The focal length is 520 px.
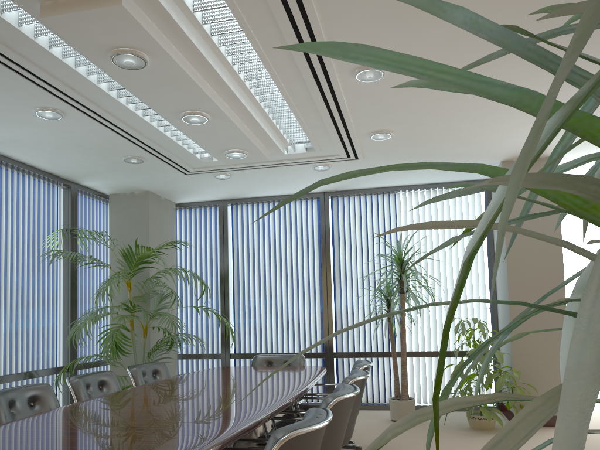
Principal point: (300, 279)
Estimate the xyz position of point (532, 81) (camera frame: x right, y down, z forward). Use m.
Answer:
(1.77, -1.51, 3.94)

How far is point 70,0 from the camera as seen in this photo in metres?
2.60

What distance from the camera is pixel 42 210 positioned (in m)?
6.05

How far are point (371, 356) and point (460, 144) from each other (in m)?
3.06

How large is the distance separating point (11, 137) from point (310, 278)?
13.3 ft

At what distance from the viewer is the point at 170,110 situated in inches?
151

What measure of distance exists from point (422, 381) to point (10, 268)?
5209 millimetres

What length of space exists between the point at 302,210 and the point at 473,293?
8.73 feet

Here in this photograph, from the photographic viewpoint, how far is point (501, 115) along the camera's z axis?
15.1ft

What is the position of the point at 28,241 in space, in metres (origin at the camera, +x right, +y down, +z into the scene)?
(-3.07, -0.43, 5.85)

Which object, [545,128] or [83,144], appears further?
[83,144]

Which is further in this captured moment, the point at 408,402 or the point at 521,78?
the point at 408,402

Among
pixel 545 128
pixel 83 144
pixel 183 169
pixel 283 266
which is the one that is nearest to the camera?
pixel 545 128

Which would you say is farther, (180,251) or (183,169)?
(180,251)

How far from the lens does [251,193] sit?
7.30m

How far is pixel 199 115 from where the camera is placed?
389 centimetres

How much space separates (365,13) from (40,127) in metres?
3.14

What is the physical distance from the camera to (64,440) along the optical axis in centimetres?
245

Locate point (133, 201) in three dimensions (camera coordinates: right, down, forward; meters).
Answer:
(-2.26, -1.07, 7.01)

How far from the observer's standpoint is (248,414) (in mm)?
2972

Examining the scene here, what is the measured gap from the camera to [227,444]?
244 centimetres

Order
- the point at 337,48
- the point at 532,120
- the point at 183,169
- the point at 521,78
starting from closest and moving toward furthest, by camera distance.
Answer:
the point at 337,48
the point at 521,78
the point at 532,120
the point at 183,169

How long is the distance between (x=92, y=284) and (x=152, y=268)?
0.84m
